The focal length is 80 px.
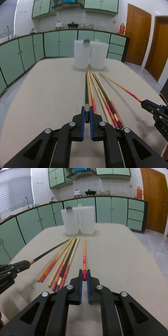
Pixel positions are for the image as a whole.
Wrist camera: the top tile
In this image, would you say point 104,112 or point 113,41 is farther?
point 113,41

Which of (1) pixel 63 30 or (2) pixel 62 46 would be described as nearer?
(1) pixel 63 30

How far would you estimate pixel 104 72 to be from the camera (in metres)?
0.347

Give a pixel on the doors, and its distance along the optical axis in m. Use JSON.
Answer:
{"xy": [137, 34], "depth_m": 1.645}

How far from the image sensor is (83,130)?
0.234ft

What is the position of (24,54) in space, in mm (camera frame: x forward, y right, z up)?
(1142, -1168, 584)

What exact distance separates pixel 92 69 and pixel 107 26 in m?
2.154

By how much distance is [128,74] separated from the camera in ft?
1.180

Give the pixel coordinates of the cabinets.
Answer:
[22, 54]

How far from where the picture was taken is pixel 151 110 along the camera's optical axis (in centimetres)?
10.8

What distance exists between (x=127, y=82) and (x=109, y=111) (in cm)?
18.9

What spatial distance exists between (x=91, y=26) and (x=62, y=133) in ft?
6.517

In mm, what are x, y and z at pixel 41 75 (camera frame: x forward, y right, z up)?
(303, -180, 40)

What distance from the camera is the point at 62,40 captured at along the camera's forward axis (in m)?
1.664

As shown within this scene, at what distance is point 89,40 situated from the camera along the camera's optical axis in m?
0.282

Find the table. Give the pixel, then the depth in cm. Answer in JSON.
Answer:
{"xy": [41, 90], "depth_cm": 22.7}

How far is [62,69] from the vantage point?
1.122 ft

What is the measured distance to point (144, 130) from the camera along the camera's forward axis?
5.10 inches

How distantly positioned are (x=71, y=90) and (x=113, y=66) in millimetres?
295

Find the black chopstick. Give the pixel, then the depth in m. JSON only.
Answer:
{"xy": [86, 90], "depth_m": 0.233}

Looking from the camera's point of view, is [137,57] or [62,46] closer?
[62,46]
